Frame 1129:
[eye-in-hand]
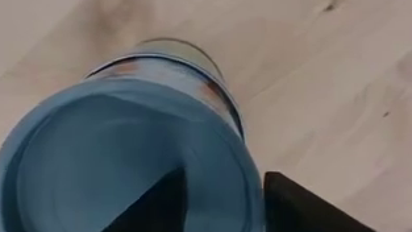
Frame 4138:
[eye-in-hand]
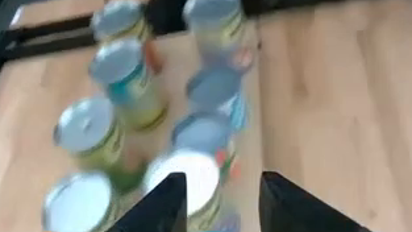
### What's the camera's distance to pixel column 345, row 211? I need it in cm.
approximately 45.8 centimetres

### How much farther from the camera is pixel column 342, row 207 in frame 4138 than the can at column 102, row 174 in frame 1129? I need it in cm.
35.4 centimetres

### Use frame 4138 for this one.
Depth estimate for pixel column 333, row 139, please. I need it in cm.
approximately 51.6 centimetres

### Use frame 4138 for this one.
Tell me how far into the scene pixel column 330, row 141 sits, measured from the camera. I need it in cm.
approximately 51.4 centimetres

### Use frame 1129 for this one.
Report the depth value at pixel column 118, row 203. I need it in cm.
approximately 10.9 centimetres

